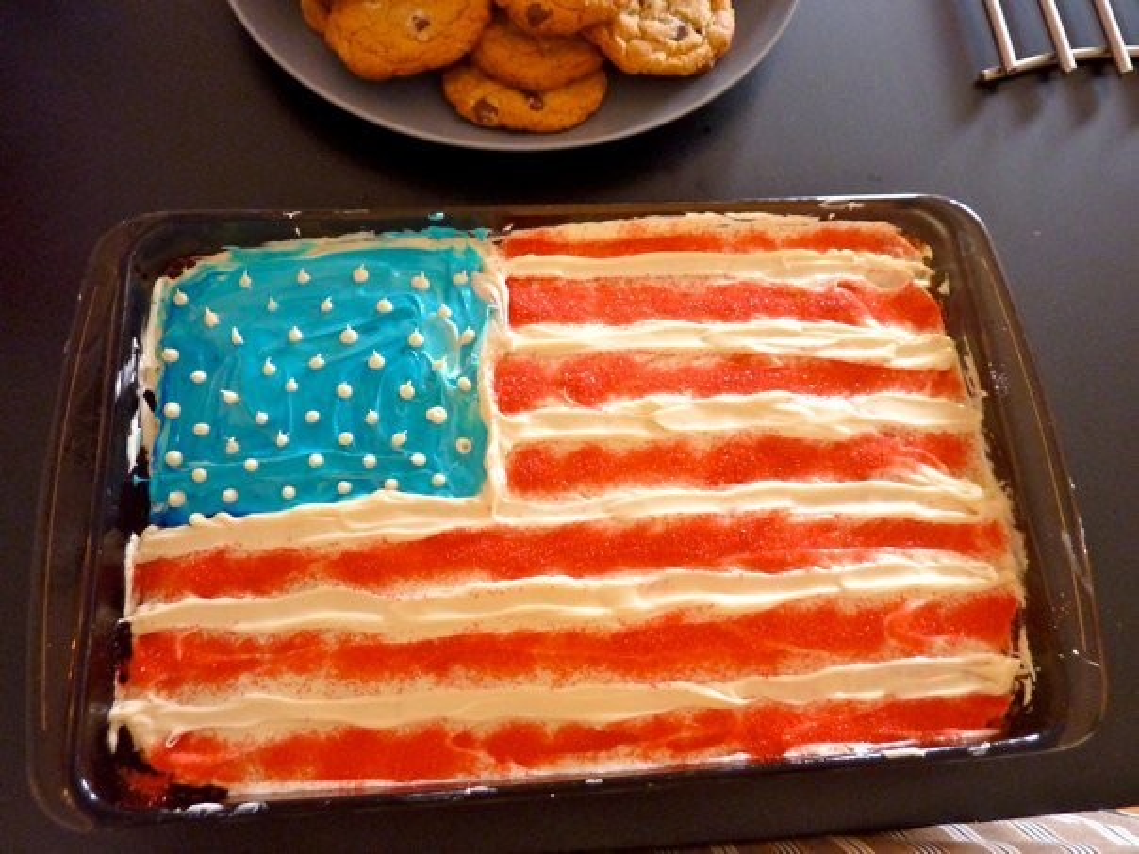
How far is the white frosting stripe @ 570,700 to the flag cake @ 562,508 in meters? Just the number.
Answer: 0.071
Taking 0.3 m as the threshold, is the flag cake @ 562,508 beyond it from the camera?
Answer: Yes
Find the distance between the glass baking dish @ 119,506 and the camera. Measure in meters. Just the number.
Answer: 0.531
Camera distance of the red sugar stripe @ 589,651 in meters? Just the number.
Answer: 0.525
